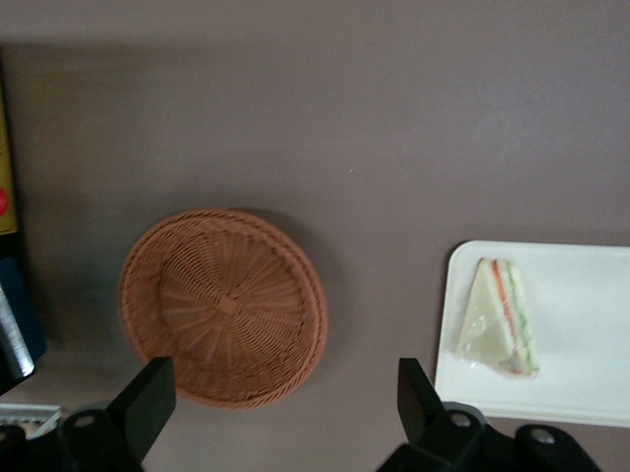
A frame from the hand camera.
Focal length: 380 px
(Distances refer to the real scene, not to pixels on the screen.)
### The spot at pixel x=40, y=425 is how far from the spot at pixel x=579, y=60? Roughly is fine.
Just about 94 cm.

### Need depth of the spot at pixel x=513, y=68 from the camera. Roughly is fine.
Estimated at 46 cm.

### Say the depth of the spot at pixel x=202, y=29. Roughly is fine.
The depth is 49 cm.

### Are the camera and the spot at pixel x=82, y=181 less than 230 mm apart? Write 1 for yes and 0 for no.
0

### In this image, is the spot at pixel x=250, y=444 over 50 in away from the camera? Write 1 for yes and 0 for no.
0

